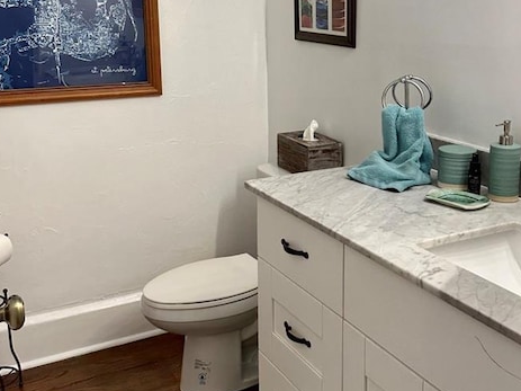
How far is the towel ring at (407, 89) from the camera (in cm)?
222.1
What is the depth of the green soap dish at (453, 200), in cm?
185.3
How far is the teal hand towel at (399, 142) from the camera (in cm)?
203.9
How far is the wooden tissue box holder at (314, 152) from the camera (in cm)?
262.7
